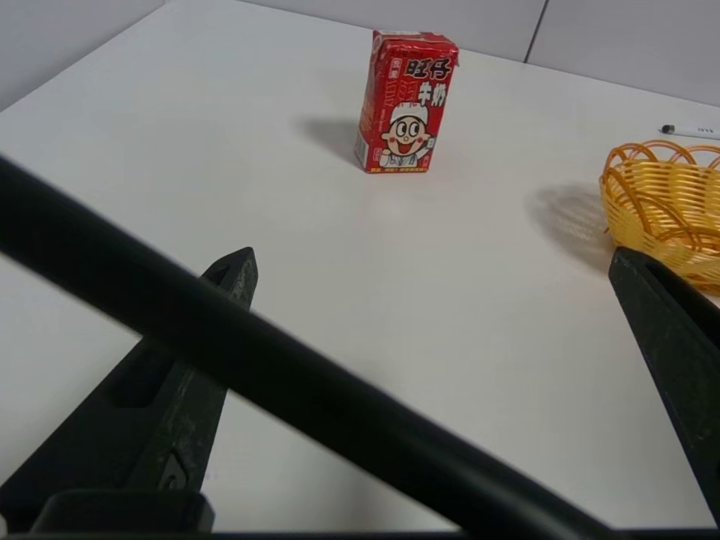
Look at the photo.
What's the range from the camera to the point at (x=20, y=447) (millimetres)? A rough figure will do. 171 millimeters
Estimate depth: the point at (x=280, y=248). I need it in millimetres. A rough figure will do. 265 millimeters
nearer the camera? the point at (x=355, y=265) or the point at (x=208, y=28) the point at (x=355, y=265)
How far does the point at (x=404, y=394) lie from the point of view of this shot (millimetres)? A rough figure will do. 206 millimeters
